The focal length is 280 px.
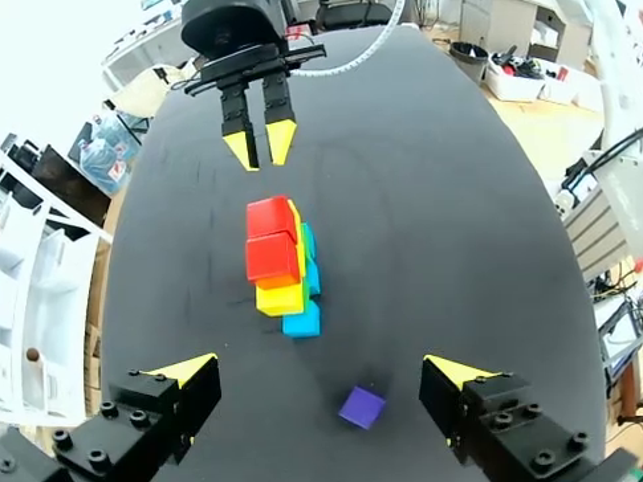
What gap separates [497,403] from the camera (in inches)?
2.33

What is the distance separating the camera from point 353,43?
1.728ft

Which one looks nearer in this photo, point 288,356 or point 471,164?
point 288,356

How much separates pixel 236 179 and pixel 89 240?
63.70 inches

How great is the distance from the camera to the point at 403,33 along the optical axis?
53.1cm

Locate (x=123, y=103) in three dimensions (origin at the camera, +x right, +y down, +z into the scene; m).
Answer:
(-1.134, -0.818, 1.173)

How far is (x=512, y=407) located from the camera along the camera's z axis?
58mm

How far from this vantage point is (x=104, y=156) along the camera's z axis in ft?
4.786

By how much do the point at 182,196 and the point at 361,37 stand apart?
54.2 centimetres

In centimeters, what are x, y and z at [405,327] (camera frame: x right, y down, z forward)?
(8.3, 8.5, 25.8)

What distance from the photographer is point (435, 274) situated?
275 mm

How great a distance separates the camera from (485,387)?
2.62 inches

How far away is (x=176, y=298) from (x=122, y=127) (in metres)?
1.964

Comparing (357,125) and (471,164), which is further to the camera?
(357,125)

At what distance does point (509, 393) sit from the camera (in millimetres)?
60

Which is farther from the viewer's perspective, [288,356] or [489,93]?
[489,93]

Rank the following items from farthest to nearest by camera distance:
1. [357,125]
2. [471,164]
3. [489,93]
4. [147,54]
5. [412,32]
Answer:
[147,54] → [489,93] → [412,32] → [357,125] → [471,164]

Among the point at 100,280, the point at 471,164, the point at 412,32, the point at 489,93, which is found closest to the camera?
the point at 471,164

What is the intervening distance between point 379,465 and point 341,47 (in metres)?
0.735

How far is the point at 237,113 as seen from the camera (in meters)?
0.220

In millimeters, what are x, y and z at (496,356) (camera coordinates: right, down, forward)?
(178, 115, 224)

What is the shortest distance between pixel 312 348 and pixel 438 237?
0.181m

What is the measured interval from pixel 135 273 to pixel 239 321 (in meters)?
0.201
